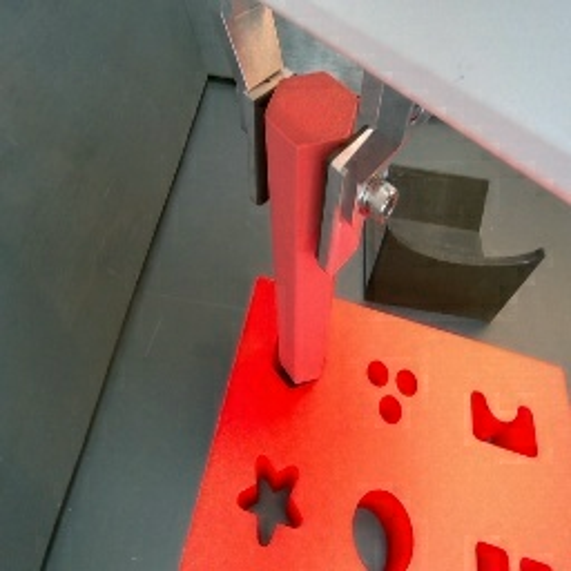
What's farther from the viewpoint: the point at x=262, y=184 or the point at x=88, y=328?
Answer: point at x=88, y=328
Tell me which of the point at x=126, y=219 and the point at x=299, y=333 is more distant from the lens.
Answer: point at x=126, y=219
What is the distance between the camera and the point at x=395, y=244? Measure in cm. Digits only.
Answer: 27.1
10 centimetres — is the point at x=279, y=413 closer than that to the camera? True or false?
Answer: false
How far does the camera sit from the point at x=288, y=458? Measure in cm. Digits only.
Answer: 21.6
How far does the point at x=262, y=184 sit from the point at x=288, y=458? Measure in cm. Digits only.
Answer: 13.3
